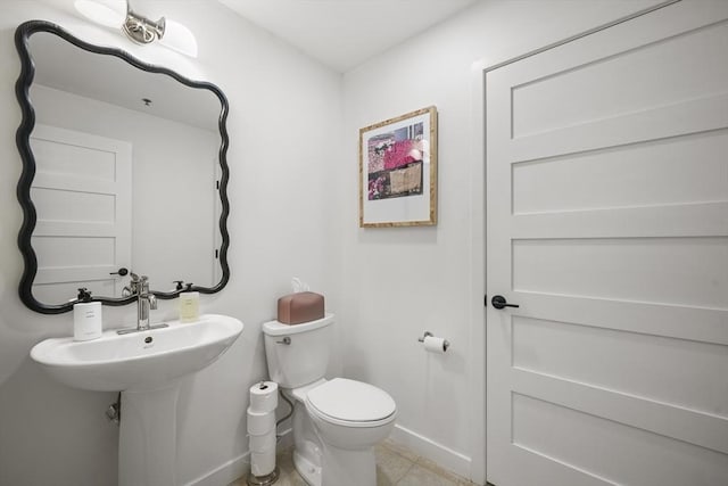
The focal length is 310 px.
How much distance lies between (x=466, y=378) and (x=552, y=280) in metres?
0.66

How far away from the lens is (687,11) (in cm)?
109

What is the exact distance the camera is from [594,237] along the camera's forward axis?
1.25m

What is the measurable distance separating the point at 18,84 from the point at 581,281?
2235mm

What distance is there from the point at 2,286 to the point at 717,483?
2521 millimetres

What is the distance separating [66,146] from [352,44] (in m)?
1.54

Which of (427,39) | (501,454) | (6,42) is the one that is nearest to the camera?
(6,42)

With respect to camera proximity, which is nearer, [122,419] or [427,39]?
[122,419]

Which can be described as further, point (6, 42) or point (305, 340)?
point (305, 340)

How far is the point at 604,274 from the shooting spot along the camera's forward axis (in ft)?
4.08

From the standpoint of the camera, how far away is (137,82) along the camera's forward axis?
1.33m

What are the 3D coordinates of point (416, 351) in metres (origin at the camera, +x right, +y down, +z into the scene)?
(0.31, 0.63, 1.81)

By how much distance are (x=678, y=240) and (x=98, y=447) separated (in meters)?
2.33

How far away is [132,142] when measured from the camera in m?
1.33

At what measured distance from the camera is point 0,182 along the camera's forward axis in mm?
1044

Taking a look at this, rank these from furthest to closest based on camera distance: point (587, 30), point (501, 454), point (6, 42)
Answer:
point (501, 454)
point (587, 30)
point (6, 42)

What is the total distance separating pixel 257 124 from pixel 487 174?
4.18ft

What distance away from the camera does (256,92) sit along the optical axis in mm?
1735

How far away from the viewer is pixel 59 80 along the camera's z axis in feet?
3.79

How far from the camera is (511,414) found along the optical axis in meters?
1.46

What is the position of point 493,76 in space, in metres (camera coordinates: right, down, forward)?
(0.63, -0.81, 1.51)

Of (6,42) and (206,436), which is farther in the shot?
(206,436)

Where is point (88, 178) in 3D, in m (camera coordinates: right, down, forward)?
(-1.08, -0.25, 1.21)
